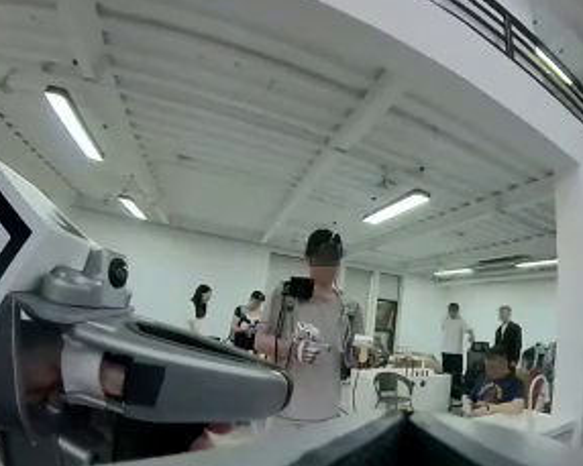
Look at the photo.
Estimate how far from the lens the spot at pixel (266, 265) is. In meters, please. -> Approx. 6.218 meters
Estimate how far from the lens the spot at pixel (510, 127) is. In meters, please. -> Approx. 1.515 meters
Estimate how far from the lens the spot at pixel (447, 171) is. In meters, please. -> Approx. 2.656 meters
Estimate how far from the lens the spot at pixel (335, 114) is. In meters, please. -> Approx. 2.271 meters
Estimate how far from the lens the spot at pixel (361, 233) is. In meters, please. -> Approx. 5.084 meters
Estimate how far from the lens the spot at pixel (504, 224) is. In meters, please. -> Approx. 3.475 meters
